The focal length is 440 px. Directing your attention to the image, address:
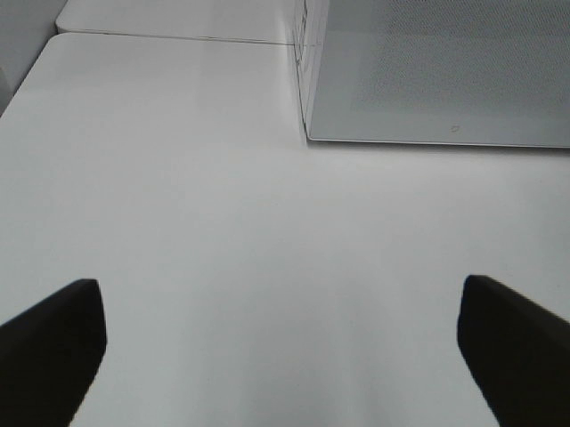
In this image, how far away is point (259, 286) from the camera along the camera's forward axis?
0.39 m

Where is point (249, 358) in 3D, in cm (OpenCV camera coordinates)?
(-2.6, 12.7, 34.2)

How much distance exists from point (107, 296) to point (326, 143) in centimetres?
29.0

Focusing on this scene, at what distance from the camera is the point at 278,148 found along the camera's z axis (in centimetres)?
51.6

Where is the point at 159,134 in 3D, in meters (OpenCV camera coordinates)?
(-0.146, -0.070, 0.520)

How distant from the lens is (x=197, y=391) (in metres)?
0.32

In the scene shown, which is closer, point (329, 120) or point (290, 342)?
point (290, 342)

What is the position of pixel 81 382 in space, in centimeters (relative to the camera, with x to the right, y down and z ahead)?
(-4.9, 4.6, 10.7)

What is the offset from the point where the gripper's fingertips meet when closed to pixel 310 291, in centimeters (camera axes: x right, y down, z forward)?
(2.4, 5.4, 26.6)

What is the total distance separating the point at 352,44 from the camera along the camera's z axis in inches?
16.42

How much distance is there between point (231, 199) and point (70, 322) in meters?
0.35

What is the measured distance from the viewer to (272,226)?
0.43m

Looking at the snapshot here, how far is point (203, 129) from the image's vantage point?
1.746 feet

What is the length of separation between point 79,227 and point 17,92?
255mm

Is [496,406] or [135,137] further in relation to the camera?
[135,137]

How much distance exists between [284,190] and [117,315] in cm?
20.3

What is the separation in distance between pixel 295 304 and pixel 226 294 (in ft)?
0.20

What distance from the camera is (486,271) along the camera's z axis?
41.5 cm

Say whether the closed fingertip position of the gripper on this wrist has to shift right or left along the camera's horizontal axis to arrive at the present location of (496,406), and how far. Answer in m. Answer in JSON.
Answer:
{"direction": "right", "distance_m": 0.051}

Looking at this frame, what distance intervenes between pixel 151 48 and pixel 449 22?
42.5 cm

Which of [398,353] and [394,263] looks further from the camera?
[394,263]

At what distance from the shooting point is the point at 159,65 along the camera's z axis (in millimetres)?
620

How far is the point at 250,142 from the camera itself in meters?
0.52

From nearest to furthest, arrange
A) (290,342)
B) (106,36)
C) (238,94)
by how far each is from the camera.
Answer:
(290,342) < (238,94) < (106,36)

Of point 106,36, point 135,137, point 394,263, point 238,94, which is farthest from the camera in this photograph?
point 106,36

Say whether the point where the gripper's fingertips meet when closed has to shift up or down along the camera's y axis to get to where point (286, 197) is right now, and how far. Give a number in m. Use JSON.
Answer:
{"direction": "up", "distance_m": 0.028}

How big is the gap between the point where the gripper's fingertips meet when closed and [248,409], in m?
0.23
